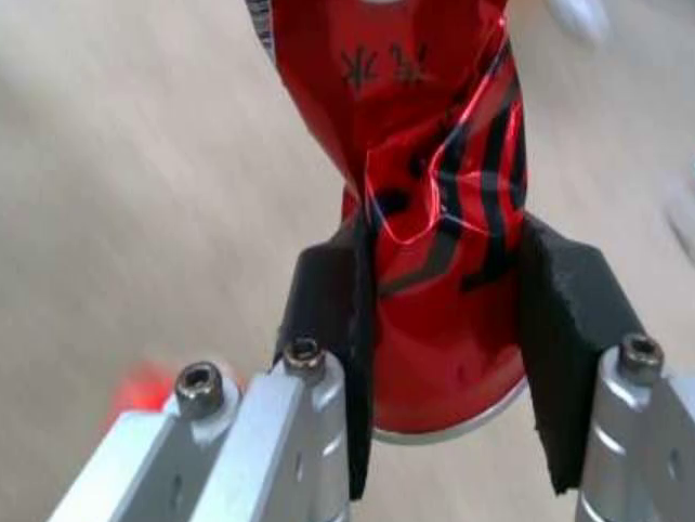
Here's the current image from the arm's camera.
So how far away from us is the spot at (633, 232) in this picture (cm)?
105.0 cm

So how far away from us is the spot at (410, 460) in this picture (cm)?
62.2 cm

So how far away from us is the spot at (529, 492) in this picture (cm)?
61.9 cm

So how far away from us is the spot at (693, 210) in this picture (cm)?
116.5 cm

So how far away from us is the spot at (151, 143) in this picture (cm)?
94.9 cm

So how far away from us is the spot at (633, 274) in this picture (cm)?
95.0 cm

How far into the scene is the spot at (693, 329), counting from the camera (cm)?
87.7 cm

